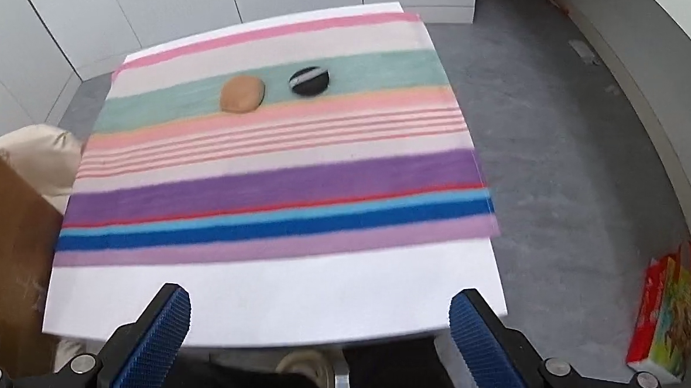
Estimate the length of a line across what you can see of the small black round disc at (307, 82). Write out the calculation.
Physical span ≈ 5.6 cm
Edge pixels: (289, 86), (329, 78)
Span in the image = √((329 - 289)² + (86 - 78)²) = 41 px
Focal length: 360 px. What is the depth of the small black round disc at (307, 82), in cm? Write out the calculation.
Depth = focal length × physical span / span in the image = 360 × 5.6 / 41 = 49.2 cm
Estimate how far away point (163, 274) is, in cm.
37.0
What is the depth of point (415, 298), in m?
0.322
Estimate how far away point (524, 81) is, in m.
1.050
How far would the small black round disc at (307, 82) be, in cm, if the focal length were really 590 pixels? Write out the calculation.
Depth = focal length × physical span / span in the image = 590 × 5.6 / 41 = 80.6 cm
